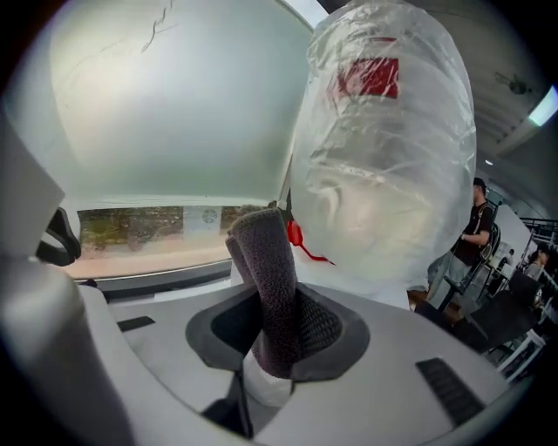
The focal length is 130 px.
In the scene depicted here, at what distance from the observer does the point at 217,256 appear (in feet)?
2.374

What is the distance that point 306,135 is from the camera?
0.162 meters

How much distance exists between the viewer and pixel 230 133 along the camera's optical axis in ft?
1.576

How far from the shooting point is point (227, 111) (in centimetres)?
42.6

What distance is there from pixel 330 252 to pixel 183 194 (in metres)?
0.544

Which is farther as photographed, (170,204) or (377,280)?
(170,204)

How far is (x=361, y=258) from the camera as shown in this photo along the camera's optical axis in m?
0.137

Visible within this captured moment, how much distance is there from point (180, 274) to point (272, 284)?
0.672 metres

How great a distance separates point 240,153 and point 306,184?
1.674 feet

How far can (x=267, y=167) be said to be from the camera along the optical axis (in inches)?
26.14

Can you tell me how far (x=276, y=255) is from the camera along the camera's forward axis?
8.3cm

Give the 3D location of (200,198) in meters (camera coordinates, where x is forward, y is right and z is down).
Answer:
(0.491, -0.330, -0.093)

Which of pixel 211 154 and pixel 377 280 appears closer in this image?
pixel 377 280

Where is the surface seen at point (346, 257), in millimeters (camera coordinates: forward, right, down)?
(150, 82, 46)

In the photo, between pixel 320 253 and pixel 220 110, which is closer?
pixel 320 253

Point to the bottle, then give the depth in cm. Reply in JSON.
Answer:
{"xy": [384, 149], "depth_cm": 8.9}

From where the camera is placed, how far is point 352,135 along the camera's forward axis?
0.102 metres

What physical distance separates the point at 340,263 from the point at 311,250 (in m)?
0.044

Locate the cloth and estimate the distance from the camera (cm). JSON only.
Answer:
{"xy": [266, 280], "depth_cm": 8.1}

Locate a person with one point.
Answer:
(479, 219)
